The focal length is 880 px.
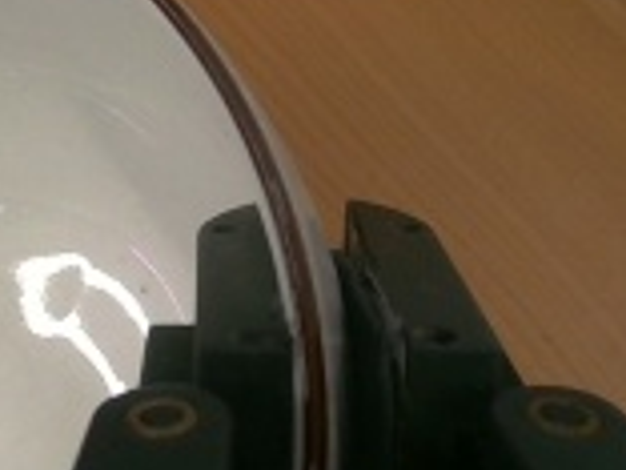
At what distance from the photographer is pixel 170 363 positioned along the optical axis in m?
0.085

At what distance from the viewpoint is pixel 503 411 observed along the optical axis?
72 millimetres

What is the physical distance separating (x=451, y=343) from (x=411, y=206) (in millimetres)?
83

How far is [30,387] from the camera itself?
0.518ft

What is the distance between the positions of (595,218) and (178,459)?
109 millimetres

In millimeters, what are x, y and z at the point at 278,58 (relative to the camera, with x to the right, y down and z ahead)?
(-7, -34, 170)

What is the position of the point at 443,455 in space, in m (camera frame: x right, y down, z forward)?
(0.011, 0.019, 0.077)

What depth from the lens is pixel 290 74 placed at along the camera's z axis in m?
0.168

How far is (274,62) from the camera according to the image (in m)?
0.169

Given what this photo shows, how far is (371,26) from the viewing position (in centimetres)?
16.9

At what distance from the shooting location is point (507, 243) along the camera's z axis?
155 mm

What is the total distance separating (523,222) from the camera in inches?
6.13

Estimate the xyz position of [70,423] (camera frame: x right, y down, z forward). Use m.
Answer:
(-0.044, 0.034, 0.155)

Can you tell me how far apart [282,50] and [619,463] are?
0.120 metres

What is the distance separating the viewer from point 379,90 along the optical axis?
0.165 m
